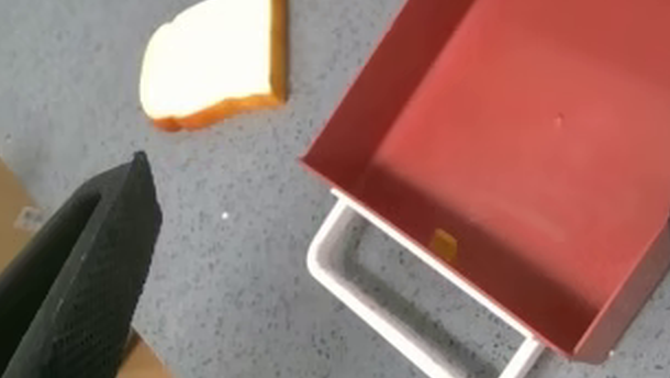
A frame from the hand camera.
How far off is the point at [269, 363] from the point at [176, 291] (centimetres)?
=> ~10.3 centimetres
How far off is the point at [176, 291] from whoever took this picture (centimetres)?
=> ~52.4 centimetres
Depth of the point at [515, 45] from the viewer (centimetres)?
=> ~44.1 centimetres
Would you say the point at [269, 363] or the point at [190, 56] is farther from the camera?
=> The point at [190, 56]
